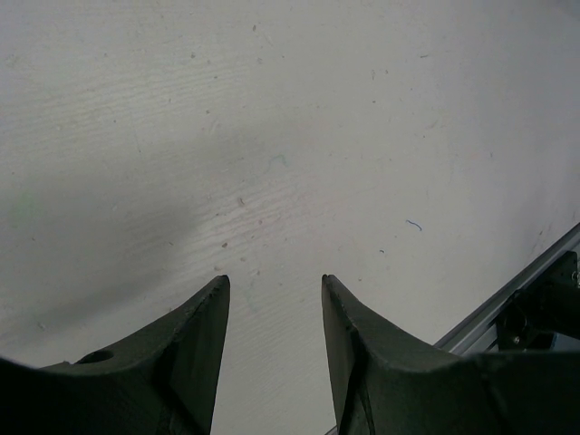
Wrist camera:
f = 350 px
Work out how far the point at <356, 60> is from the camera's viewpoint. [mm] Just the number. 259
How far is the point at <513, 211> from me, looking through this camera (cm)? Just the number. 41.4
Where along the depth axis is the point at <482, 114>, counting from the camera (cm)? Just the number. 35.5
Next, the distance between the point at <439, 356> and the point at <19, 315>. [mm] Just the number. 191
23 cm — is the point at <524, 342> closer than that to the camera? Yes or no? no
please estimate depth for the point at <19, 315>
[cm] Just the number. 16.8
